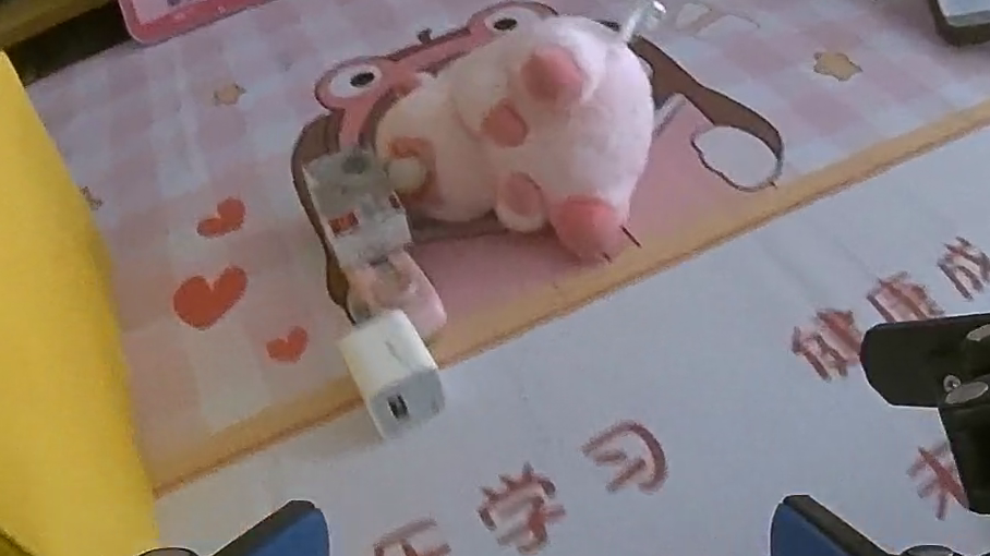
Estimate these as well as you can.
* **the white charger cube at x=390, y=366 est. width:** 0.026 m
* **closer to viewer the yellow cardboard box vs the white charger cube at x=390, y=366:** the yellow cardboard box
